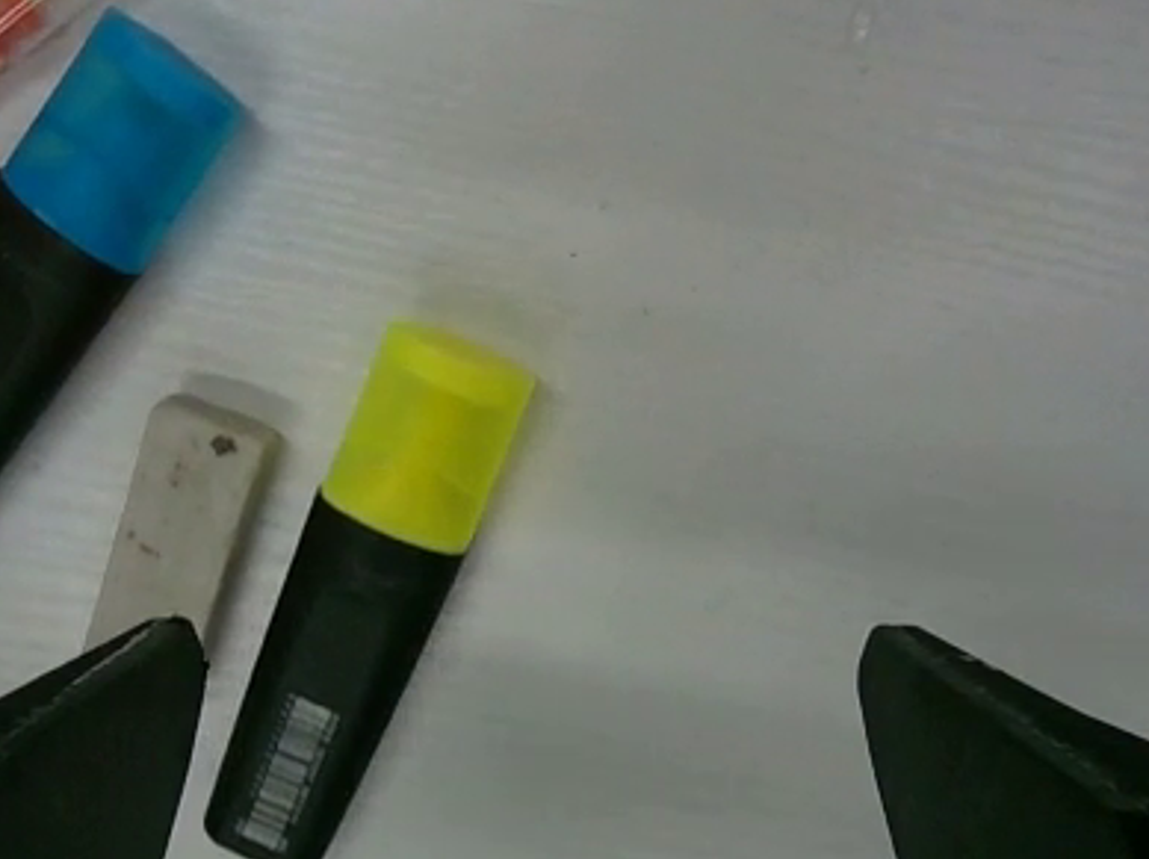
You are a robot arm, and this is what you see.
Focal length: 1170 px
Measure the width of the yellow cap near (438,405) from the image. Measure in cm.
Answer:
It's about 2.6 cm across.
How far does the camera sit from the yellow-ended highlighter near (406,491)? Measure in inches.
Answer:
Estimated at 7.5 in.
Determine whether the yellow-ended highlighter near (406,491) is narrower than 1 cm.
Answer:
nope
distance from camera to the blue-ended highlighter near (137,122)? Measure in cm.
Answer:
Its depth is about 17.9 cm.
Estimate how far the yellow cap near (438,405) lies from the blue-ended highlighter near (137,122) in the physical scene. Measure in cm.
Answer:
The distance is about 6.4 cm.
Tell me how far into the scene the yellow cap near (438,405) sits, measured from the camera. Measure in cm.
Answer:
It's roughly 18.7 cm from the lens.
